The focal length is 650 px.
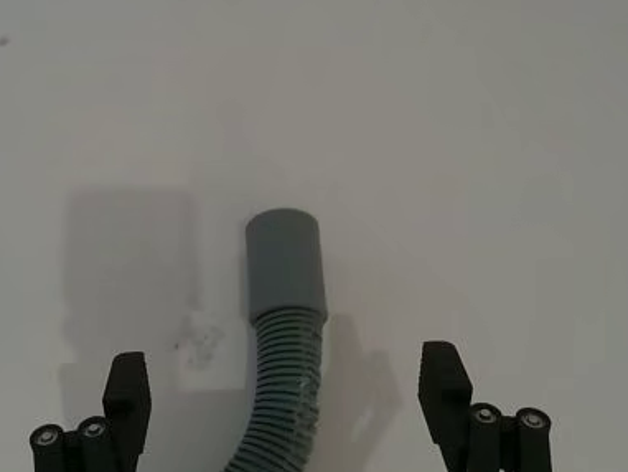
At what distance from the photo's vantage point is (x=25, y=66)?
28.3cm

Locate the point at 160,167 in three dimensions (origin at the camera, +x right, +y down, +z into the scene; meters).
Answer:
(-0.066, -0.029, 0.273)

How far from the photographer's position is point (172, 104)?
28.7 cm

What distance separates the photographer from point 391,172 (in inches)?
11.49

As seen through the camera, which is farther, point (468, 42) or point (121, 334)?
point (468, 42)

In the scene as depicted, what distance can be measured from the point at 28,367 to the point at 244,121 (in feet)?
0.453

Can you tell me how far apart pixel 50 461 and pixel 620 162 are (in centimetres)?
28.1

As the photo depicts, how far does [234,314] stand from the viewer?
10.02 inches

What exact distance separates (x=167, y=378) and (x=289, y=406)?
0.050m

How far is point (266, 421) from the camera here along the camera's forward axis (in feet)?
0.724

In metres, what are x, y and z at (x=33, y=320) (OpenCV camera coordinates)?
(-0.106, 0.032, 0.237)

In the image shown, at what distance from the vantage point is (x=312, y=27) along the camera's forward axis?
31.9cm

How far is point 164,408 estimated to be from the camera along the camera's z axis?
0.236m

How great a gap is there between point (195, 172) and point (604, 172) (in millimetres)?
188

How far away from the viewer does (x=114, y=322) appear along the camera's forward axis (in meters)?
0.243

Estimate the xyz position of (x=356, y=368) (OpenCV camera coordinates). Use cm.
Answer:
(1.6, 5.1, 25.2)

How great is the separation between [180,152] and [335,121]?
0.073 meters

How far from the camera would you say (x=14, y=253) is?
0.245m

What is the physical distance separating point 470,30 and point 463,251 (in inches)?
4.90
